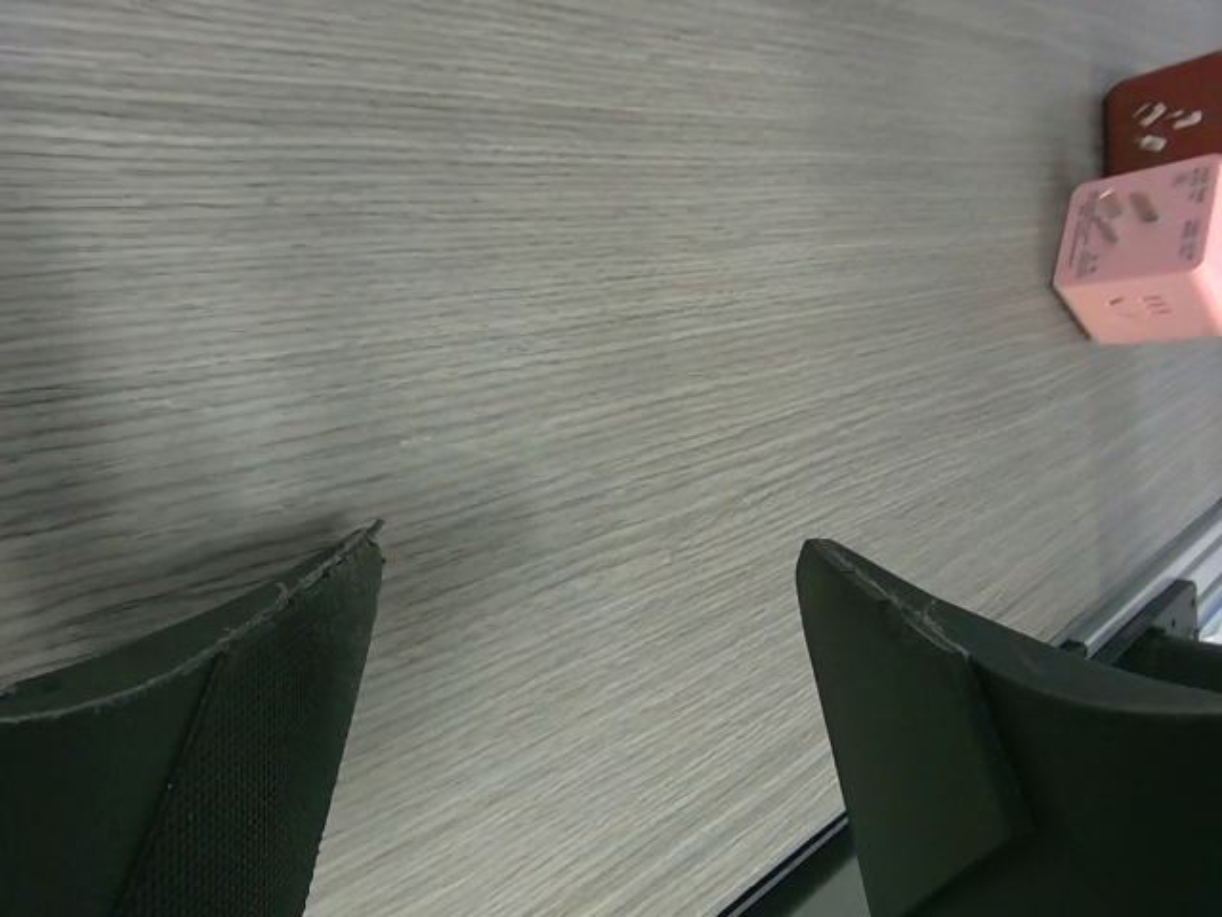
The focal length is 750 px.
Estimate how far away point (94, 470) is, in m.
0.127
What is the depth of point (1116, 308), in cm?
35.2
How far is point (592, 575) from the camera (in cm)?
19.4
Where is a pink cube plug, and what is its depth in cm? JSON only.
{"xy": [1138, 262], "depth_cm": 33.0}
